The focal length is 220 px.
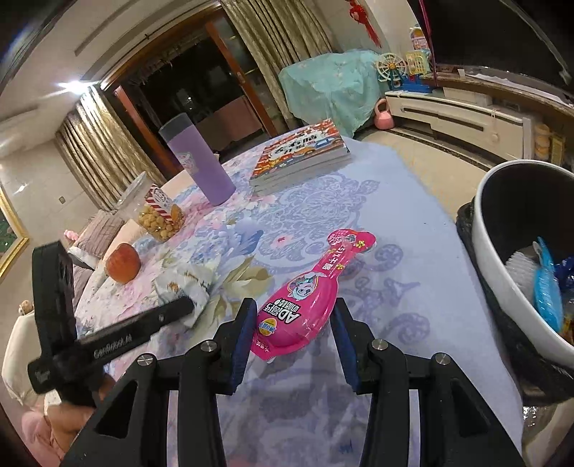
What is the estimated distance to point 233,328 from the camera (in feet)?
0.307

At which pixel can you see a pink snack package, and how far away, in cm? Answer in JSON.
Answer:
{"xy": [309, 298], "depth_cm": 11.8}

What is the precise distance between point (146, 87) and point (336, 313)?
3.926 m

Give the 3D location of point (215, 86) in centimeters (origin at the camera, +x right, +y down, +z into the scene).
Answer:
(-118.1, -247.5, 260.1)

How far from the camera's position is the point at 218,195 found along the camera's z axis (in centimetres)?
40.8

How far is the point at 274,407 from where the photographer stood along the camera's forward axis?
118mm

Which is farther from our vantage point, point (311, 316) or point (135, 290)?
point (135, 290)

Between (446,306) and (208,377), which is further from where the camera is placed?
(446,306)

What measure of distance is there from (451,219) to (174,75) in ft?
12.524

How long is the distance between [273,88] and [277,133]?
0.614m

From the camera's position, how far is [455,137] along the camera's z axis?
918 millimetres

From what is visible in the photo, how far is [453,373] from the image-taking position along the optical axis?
0.056 m

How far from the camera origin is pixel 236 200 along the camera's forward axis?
1.248 ft

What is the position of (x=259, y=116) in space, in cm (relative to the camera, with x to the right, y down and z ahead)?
(-39.3, -159.3, 233.4)

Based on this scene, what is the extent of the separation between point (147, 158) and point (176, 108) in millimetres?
1260

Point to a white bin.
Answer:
[509, 259]

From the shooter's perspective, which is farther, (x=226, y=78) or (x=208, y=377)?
(x=226, y=78)

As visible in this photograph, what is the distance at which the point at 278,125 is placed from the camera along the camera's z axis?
242.9 cm

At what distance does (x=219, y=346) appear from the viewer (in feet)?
0.262
